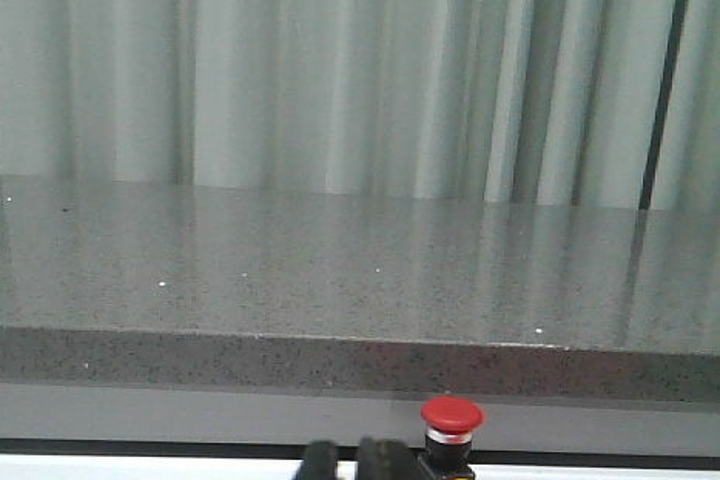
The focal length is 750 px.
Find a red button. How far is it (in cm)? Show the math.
Location: (454, 415)
Endpoints: (421, 414), (483, 414)
Apparent span = 483 − 421 = 62 px
Actual span ≈ 3.7 cm
Depth = focal length × actual span ÷ apparent span = 750 × 3.7 ÷ 62 = 44.8 cm
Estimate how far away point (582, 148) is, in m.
1.033
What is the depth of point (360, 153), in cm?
100.9
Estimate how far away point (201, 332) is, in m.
0.516
